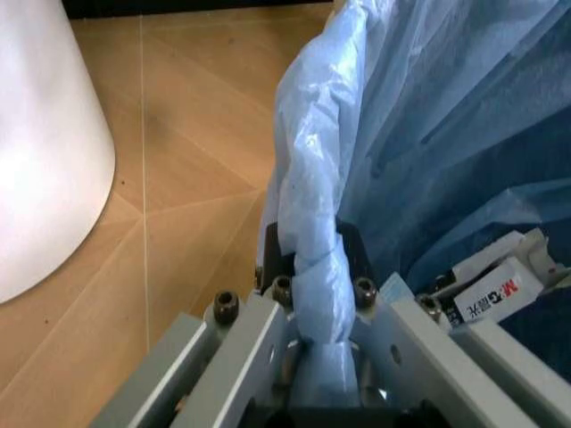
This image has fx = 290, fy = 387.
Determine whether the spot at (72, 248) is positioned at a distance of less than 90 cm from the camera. Yes
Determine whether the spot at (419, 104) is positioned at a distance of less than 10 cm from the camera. No
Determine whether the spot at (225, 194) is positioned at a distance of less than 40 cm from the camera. No
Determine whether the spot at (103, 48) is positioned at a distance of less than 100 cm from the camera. Yes
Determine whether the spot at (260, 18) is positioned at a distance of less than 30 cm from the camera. No
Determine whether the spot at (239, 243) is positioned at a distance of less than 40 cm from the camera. No
